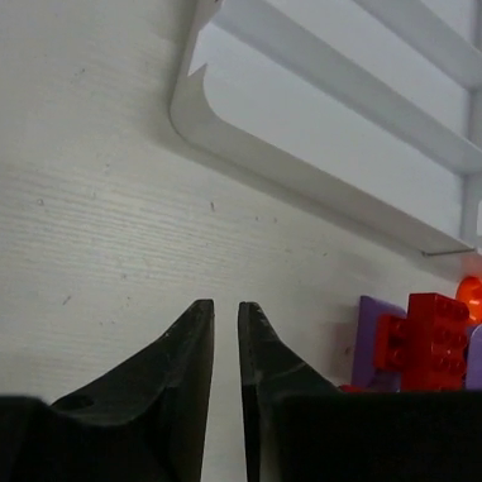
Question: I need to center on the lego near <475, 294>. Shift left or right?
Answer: Right.

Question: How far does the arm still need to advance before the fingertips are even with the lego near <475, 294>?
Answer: 145 millimeters.

